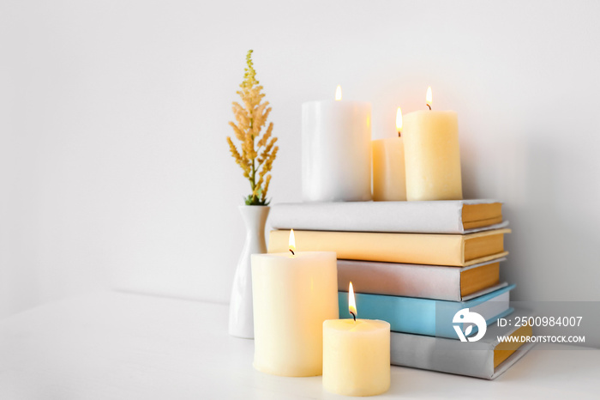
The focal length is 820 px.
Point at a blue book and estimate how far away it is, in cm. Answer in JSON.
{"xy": [431, 312], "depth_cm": 71.8}
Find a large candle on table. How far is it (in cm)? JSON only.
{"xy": [292, 310], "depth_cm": 70.7}
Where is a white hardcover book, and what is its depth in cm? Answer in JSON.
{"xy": [391, 215], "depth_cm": 74.8}
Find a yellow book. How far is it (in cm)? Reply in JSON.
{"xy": [399, 245], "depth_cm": 74.2}
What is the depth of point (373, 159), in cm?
85.4
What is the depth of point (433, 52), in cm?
86.1
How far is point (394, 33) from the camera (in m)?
0.887
